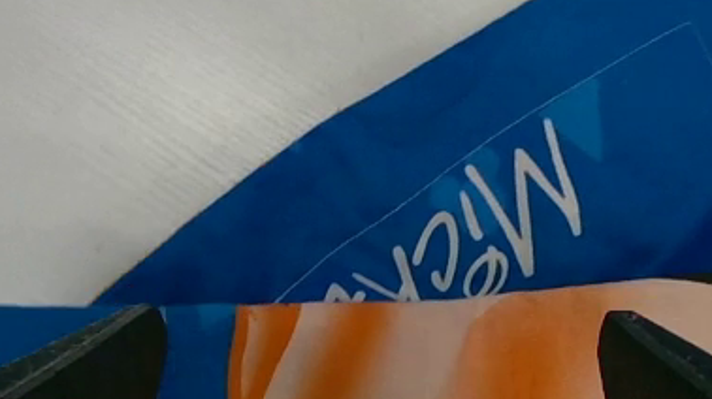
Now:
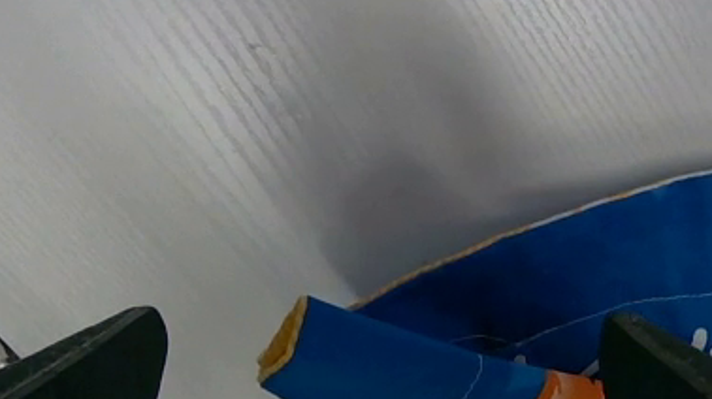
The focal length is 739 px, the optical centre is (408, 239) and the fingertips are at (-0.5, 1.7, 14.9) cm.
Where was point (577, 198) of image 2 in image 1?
[236, 180]
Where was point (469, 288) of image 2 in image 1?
[179, 280]
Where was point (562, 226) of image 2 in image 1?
[230, 202]
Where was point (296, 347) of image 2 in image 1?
out of view
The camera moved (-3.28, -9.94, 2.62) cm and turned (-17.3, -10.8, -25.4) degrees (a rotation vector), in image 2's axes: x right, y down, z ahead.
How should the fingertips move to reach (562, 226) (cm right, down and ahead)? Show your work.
In image 1: (230, 202)
Lens distortion: small
Corrected for the turn = (230, 202) rotated by (17.3, 10.8, 25.4) degrees = (447, -69)
Parallax in y = -69 - 226 = -295 px
Pixels from centre = -69 - 239 = -308 px
Depth = (focal length * move down - pixels from centre * move ahead) / parallax = (739 * (-9.94) - (-308) * 2.62) / (-295) = (-7345.66 - (-806.96)) / (-295) = -6538.7 / (-295) = 22.2 cm
Right of the camera = (x - centre x) * depth / focal length = (562 - 408) * 22.2 / 739 = 4.6 cm
Down from the camera = (y - centre y) * depth / focal length = (226 - 239) * 22.2 / 739 = -0.4 cm
From the fingertips = (right, down, depth) - fingertips = (4.6, -0.4, 22.2) - (-0.5, 1.7, 14.9) = (5.1, -2.1, 7.3) cm
Is that point where the fingertips would close? no
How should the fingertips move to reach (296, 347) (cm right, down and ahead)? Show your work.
In image 1: out of view, so can't triangulate
Depth ≈ 16.1 cm
Right of the camera = (x - centre x) * depth / focal length = (296 - 408) * 16.1 / 739 = -2.4 cm
Down from the camera = (y - centre y) * depth / focal length = (347 - 239) * 16.1 / 739 = 2.4 cm
From the fingertips = (right, down, depth) - fingertips = (-2.4, 2.4, 16.1) - (-0.5, 1.7, 14.9) = (-1.9, 0.7, 1.2) cm
Is that point where the fingertips would close? maybe
